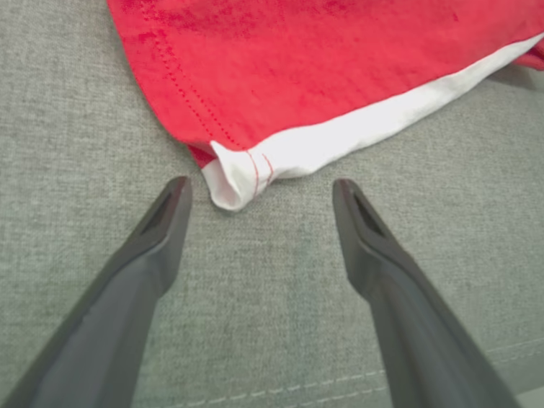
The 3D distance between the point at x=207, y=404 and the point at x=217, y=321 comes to 22 mm.
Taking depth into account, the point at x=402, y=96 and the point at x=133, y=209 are 119 mm apart.
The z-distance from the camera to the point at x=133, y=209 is 104 mm.
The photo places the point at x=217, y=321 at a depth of 108 mm.
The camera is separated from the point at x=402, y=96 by 150 mm.
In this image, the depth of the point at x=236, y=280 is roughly 113 mm.
